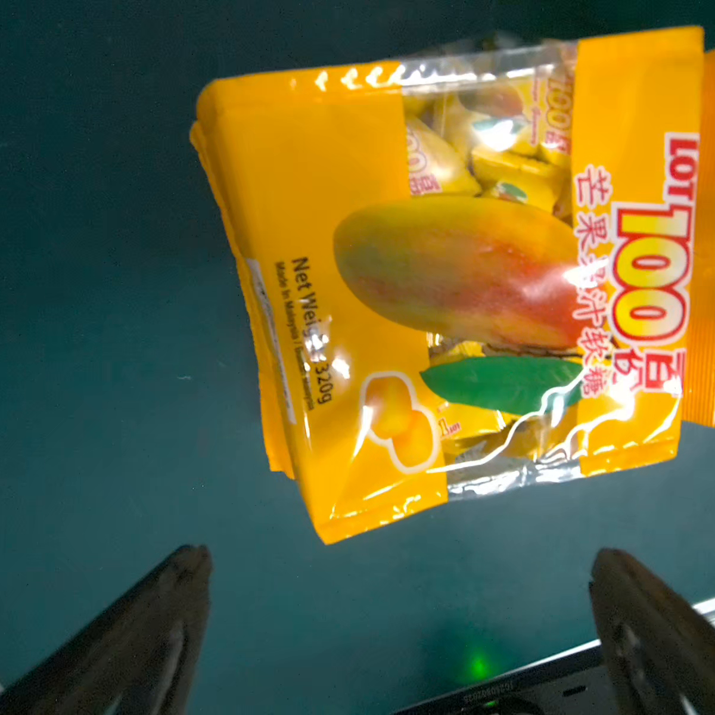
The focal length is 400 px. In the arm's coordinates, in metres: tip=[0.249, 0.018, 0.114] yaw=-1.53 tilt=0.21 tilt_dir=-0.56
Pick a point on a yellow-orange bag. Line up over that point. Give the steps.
Yellow-orange bag: at (465, 210)
Where the gripper would land: (387, 469)
Offset right in the image: about 0.023 m
Offset up in the image: about 0.077 m
Image right, in the arm's axes = (cos(yaw), sin(yaw)) = (cos(-1.53), sin(-1.53)) = (0.041, -0.999)
Image up, in the arm's axes = (-sin(yaw), cos(yaw)) = (0.999, 0.041)
Move = offset right * image right + offset up * image up = 0.023 * (0.041, -0.999) + 0.077 * (0.999, 0.041) = (0.078, -0.020) m
New position = tip + move = (0.249, 0.018) + (0.078, -0.020) = (0.327, -0.002) m
Distance to move = sqrt(0.078^2 + (-0.020)^2) = 0.081 m
Lined up before the move (within 0.02 m)? 0.081 >= 0.02, so no
